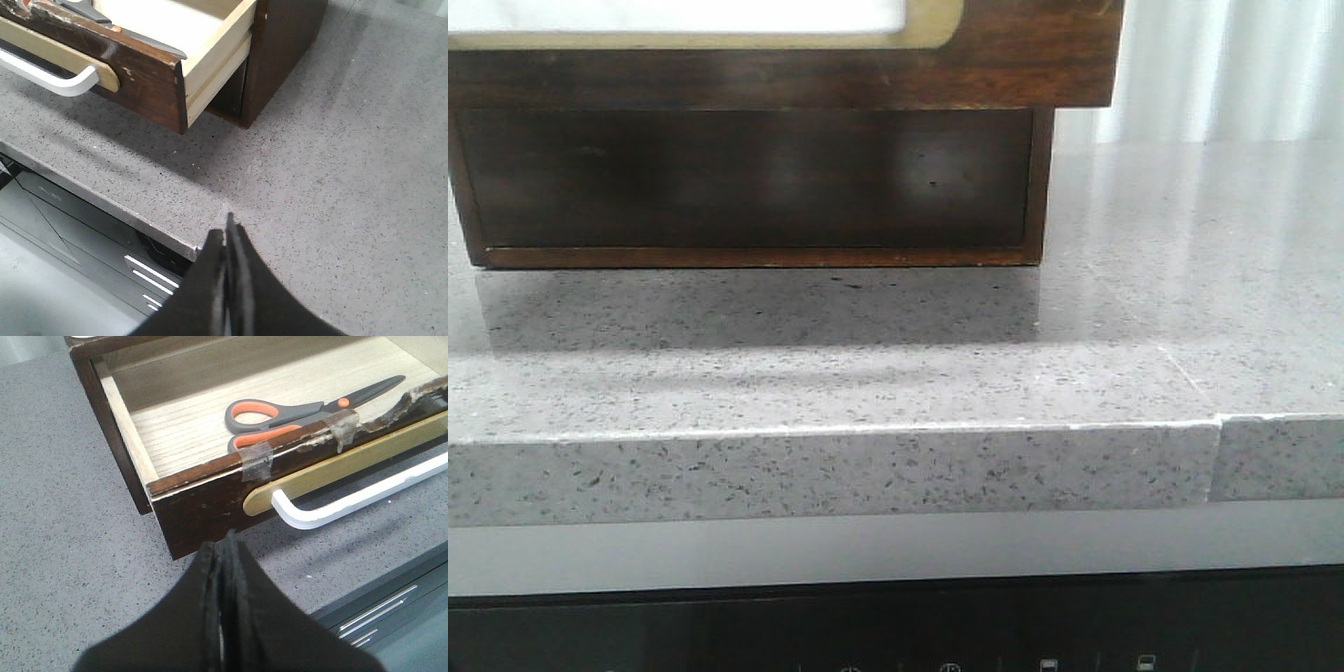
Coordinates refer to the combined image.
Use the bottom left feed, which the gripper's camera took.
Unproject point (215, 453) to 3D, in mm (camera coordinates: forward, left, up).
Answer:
(298, 8, 31)

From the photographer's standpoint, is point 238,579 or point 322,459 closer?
point 238,579

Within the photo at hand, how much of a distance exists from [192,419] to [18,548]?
0.814 ft

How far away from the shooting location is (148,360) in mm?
371

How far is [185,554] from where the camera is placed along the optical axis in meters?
0.240

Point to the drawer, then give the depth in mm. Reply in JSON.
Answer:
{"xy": [211, 505], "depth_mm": 208}

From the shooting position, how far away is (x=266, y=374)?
0.357m

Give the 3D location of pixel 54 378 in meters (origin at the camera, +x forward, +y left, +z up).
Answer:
(0.601, 0.296, 0.191)

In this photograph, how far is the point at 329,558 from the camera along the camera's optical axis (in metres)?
0.356

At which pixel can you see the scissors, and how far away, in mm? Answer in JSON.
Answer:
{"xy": [294, 413], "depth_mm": 306}

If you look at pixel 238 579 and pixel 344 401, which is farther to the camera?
pixel 344 401

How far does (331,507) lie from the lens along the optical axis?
21.5 centimetres

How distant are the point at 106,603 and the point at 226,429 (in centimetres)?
20.6

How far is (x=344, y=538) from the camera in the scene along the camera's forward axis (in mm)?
370

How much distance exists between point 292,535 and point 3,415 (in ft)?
1.584

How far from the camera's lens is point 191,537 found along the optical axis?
226 millimetres

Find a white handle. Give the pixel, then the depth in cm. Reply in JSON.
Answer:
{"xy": [350, 499], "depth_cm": 22.1}

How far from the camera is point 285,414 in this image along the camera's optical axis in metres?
0.306

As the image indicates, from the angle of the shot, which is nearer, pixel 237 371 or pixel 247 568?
pixel 247 568
